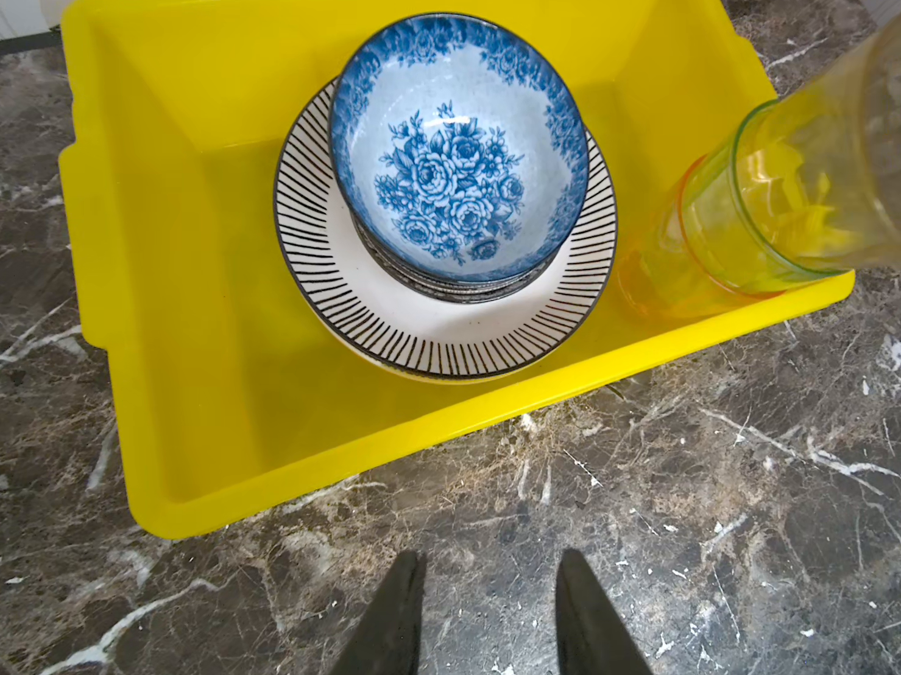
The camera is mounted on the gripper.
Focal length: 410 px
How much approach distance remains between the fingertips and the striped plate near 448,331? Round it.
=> 17 cm.
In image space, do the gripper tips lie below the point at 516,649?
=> No.
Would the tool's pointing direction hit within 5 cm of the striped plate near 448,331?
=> Yes.
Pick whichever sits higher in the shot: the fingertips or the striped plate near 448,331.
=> The striped plate near 448,331.
